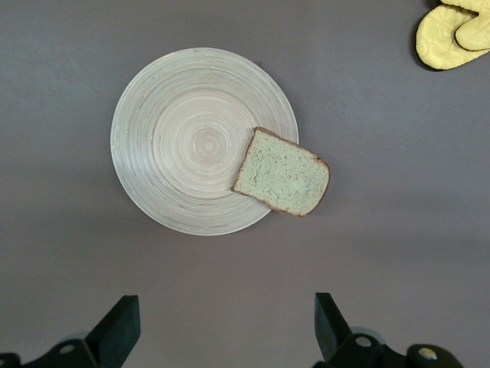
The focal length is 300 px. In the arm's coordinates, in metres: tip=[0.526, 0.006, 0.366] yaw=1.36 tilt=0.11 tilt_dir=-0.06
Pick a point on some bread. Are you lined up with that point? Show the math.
Bread: at (279, 172)
Where the gripper would land: (237, 183)
Gap right in the picture ≈ 0.068 m
Gap up in the picture ≈ 0.020 m
Picture right, in the arm's axes = (cos(yaw), sin(yaw)) = (cos(1.36), sin(1.36)) = (0.209, 0.978)
Picture up, in the arm's axes = (-sin(yaw), cos(yaw)) = (-0.978, 0.209)
Move = gap right × picture right + gap up × picture up = 0.068 × (0.209, 0.978) + 0.020 × (-0.978, 0.209) = (-0.005, 0.071) m
Target = tip + move = (0.526, 0.006) + (-0.005, 0.071) = (0.521, 0.077) m
Distance to move = √((-0.005)² + 0.071²) = 0.071 m
Lined up (within 0.02 m)? 0.071 ≥ 0.02, so no
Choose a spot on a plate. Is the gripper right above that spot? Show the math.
Plate: at (187, 113)
Where the gripper would land: (237, 183)
Gap right in the picture ≈ -0.082 m
Gap up in the picture ≈ 0.119 m
Picture right, in the arm's axes = (cos(yaw), sin(yaw)) = (cos(1.36), sin(1.36)) = (0.209, 0.978)
Picture up, in the arm's axes = (-sin(yaw), cos(yaw)) = (-0.978, 0.209)
Move = gap right × picture right + gap up × picture up = -0.082 × (0.209, 0.978) + 0.119 × (-0.978, 0.209) = (-0.134, -0.055) m
Target = tip + move = (0.526, 0.006) + (-0.134, -0.055) = (0.392, -0.049) m
Distance to move = √((-0.134)² + (-0.055)²) = 0.145 m
Lined up (within 0.02 m)? 0.145 ≥ 0.02, so no
